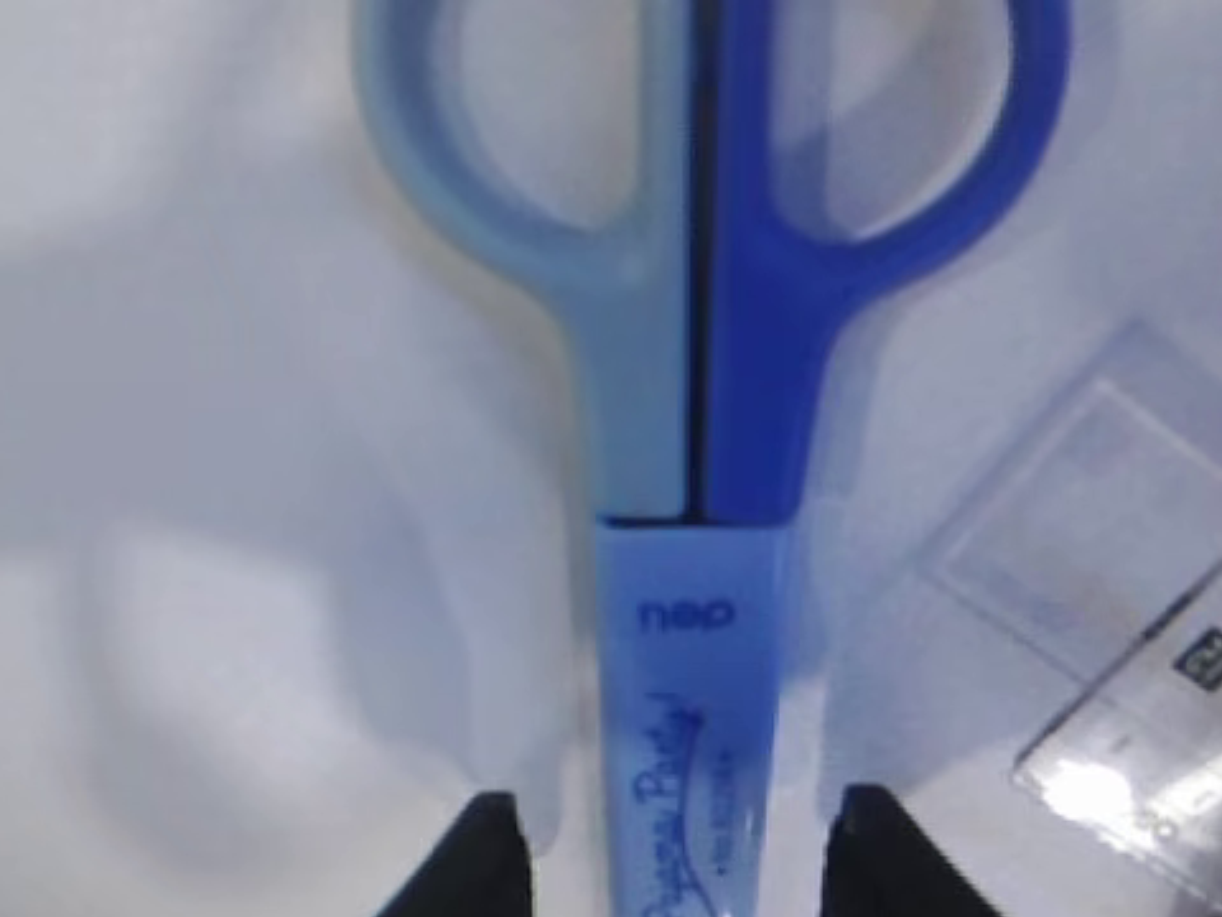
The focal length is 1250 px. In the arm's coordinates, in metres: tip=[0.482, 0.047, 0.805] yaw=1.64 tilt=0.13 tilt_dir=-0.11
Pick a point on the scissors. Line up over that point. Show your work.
Scissors: pixel (691, 564)
Where the gripper would land: (670, 814)
Gap right in the picture ≈ 0.002 m
Gap up in the picture ≈ 0.027 m
Picture right, in the arm's axes = (cos(yaw), sin(yaw)) = (cos(1.64), sin(1.64)) = (-0.069, 0.998)
Picture up, in the arm's axes = (-sin(yaw), cos(yaw)) = (-0.998, -0.069)
Move = gap right * picture right + gap up * picture up = 0.002 * (-0.069, 0.998) + 0.027 * (-0.998, -0.069) = (-0.027, 0.000) m
Target = tip + move = (0.482, 0.047) + (-0.027, 0.000) = (0.455, 0.047) m
Length of the move = sqrt((-0.027)^2 + 0.000^2) = 0.027 m
Already lined up (within 0.02 m)? 0.027 >= 0.02, so no
